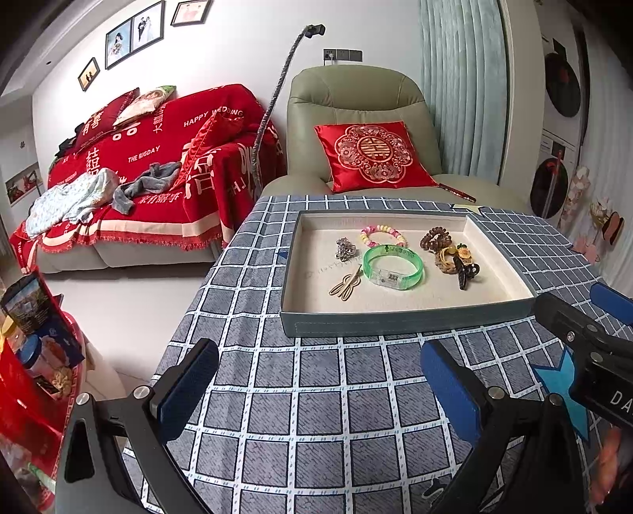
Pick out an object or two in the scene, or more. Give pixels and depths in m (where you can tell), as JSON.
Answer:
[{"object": "brown coil hair tie", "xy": [436, 237]}, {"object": "dark clip", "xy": [457, 263], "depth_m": 0.272}, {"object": "silver brooch", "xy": [345, 248], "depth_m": 0.326}, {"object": "gold hairpin", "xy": [346, 286], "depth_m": 0.272}, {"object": "gooseneck stand", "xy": [273, 107]}, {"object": "pastel bead bracelet", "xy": [383, 234]}]

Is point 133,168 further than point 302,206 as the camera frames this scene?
Yes

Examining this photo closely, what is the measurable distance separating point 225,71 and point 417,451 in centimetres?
196.6

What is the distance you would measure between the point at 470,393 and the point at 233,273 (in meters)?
0.29

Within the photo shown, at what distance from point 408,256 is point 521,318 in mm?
174

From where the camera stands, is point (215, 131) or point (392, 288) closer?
point (392, 288)

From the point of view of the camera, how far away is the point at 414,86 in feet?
3.17

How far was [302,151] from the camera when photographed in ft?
3.31

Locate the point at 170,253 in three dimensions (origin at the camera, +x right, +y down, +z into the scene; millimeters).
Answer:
(-692, -80, 980)

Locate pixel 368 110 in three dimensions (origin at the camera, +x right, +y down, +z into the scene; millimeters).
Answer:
(239, -782, 994)

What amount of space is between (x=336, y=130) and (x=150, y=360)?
1229 millimetres

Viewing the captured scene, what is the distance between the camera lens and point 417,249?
1.084 feet

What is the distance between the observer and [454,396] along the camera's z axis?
0.07 m

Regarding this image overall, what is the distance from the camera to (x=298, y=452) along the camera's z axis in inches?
5.50

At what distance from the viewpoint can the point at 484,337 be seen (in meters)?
0.21

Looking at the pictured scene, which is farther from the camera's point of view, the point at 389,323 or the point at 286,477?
the point at 389,323

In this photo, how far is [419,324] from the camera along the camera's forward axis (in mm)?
210

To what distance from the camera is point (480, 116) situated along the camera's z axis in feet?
2.52
